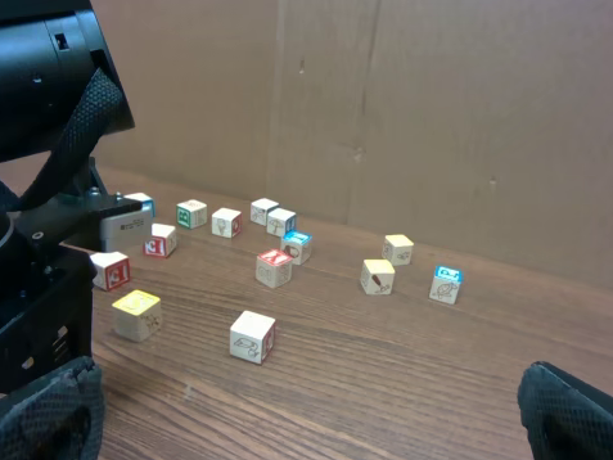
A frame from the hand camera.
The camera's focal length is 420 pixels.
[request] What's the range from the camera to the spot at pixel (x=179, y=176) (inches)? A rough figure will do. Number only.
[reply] 30
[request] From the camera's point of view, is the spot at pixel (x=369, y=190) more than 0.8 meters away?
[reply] no
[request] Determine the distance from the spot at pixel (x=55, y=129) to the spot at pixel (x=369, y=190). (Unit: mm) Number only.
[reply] 496
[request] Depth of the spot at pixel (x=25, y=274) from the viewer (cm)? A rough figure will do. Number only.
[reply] 21
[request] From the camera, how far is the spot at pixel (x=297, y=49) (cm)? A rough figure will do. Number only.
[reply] 59
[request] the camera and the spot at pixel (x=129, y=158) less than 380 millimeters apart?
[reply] no
